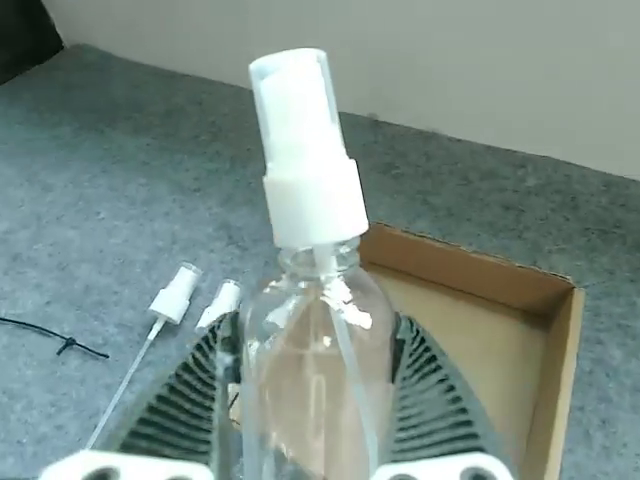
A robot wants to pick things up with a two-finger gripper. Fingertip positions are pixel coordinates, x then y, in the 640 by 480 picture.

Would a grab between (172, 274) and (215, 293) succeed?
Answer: Yes

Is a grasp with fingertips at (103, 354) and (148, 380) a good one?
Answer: No

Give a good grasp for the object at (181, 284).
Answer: [[146, 309], [194, 327]]

